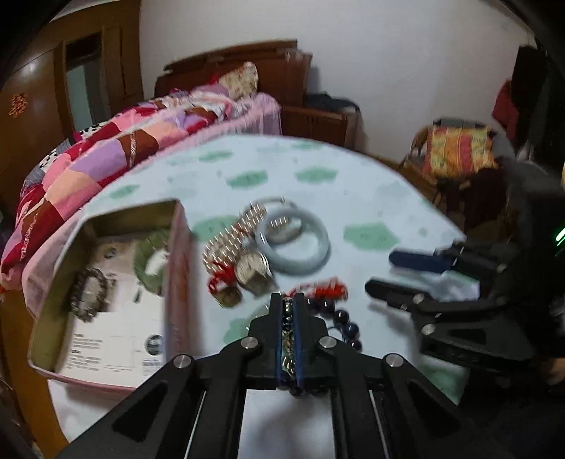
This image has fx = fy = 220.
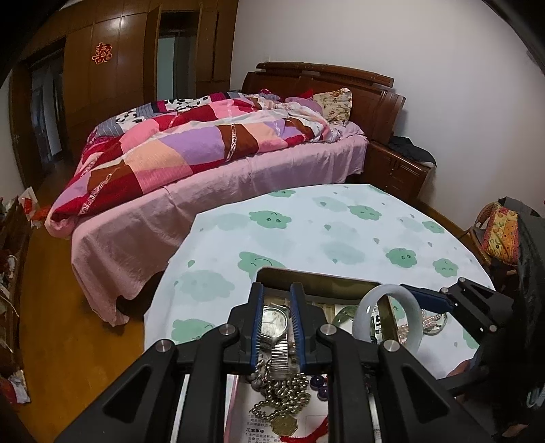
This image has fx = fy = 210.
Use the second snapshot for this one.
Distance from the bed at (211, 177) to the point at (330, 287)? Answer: 67 cm
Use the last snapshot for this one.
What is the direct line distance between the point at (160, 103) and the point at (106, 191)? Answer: 148 cm
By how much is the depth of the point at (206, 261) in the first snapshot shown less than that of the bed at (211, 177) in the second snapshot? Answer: 55 cm
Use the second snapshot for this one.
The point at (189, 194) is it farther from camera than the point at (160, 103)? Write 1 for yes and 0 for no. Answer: 0
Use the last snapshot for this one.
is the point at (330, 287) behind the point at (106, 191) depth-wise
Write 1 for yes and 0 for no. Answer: 0
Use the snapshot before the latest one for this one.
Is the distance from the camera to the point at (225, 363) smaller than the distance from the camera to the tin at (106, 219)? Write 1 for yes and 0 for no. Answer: 1
